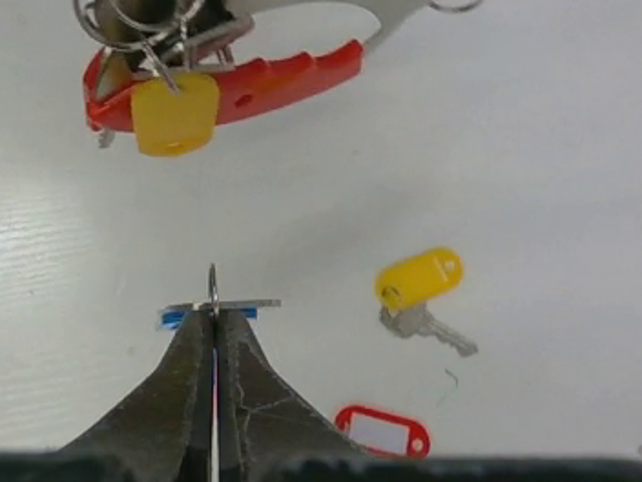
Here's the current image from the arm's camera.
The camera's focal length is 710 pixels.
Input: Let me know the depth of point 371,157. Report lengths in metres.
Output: Roughly 0.383 metres.
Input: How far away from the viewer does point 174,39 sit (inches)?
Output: Roughly 6.0 inches.
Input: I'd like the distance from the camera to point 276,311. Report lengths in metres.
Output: Maybe 0.353 metres.
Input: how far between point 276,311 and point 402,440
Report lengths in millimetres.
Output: About 87 millimetres apart.
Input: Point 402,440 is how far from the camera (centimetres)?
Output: Estimated at 35.1 centimetres.
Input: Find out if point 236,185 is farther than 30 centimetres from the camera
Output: yes
